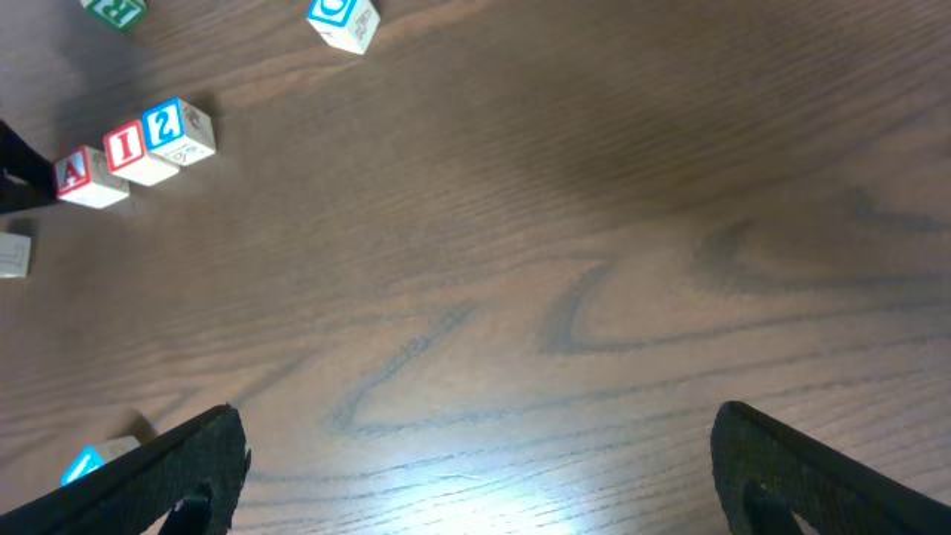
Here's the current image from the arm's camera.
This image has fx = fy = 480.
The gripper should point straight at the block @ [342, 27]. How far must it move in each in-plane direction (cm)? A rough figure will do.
8cm left, 8cm up
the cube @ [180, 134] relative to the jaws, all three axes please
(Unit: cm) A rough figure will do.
19cm left, 2cm up, 24cm forward
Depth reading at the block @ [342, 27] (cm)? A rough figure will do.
approximately 30cm
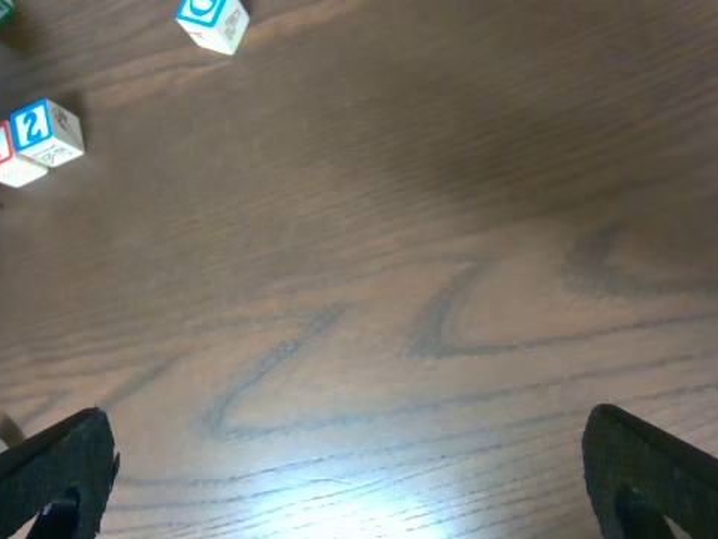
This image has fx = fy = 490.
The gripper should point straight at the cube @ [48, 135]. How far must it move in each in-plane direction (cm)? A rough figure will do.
19cm left, 2cm up
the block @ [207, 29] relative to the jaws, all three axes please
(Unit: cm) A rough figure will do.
9cm left, 8cm up, 26cm forward
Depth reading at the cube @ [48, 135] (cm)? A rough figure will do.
approximately 31cm
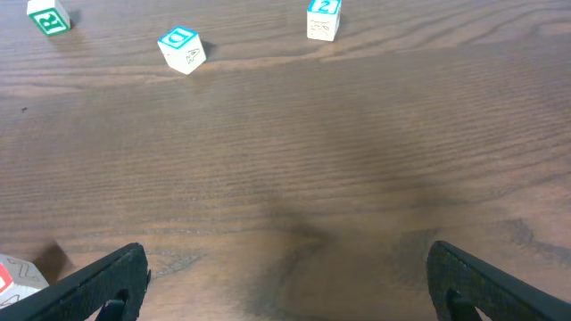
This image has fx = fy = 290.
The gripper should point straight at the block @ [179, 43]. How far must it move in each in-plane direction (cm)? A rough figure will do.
10cm left, 6cm up
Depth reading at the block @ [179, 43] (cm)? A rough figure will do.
approximately 27cm
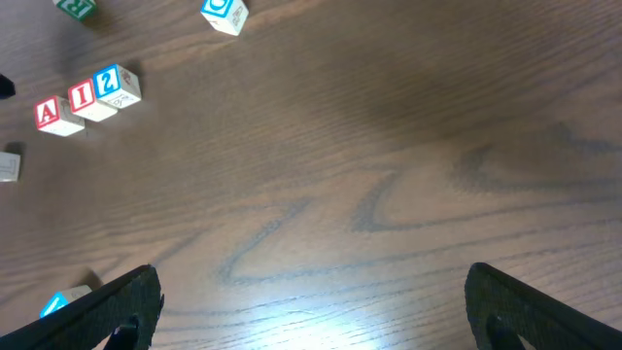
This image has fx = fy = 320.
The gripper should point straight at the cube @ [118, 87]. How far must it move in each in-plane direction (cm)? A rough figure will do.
19cm left, 2cm up
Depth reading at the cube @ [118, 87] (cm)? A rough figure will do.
approximately 31cm
